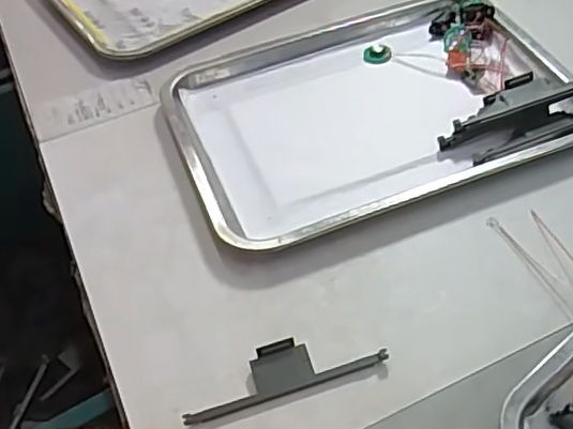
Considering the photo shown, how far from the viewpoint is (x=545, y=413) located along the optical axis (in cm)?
38.8

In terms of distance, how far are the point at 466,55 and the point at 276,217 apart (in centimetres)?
27.2

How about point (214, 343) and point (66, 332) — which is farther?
point (66, 332)

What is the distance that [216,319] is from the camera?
472mm

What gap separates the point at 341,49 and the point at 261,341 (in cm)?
36.0

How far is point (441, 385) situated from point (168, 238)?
25.3cm

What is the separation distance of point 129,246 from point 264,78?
227mm

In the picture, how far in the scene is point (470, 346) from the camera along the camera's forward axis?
437 mm

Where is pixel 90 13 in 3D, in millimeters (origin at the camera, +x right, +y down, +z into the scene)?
(-217, -223, 774)

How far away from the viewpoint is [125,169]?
2.025ft

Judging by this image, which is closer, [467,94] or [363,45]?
[467,94]

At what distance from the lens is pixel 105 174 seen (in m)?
0.615

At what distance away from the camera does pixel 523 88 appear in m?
0.573

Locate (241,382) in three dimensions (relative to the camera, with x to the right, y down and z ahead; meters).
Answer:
(-0.030, 0.115, 0.443)

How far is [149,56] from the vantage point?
713 millimetres

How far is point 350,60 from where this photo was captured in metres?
0.683

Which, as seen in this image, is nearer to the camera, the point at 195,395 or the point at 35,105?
the point at 195,395

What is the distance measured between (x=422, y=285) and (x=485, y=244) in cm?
6.5

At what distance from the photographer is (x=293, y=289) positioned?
0.488 meters

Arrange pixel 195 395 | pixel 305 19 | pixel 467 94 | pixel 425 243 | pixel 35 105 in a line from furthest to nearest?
pixel 305 19
pixel 35 105
pixel 467 94
pixel 425 243
pixel 195 395

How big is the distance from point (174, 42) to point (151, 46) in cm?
2.5

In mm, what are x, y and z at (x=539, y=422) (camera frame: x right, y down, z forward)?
(157, 129, 386)

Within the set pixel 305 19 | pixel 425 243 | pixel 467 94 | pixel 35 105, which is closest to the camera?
pixel 425 243
